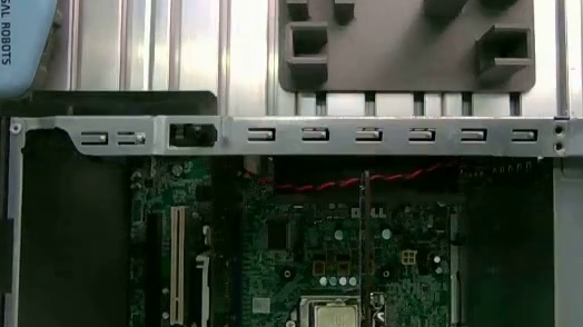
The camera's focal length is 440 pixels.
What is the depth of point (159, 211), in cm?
33.3
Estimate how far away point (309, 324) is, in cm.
32.9
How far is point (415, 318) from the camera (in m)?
0.336
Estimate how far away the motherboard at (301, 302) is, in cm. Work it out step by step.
Physical span ≈ 24.3 cm
Opposite edges: (131, 299), (451, 306)
Apparent span = √((451 - 131)² + (306 - 299)²) = 320 px
Depth = focal length × physical span / apparent span = 440 × 24.3 / 320 = 33.4 cm
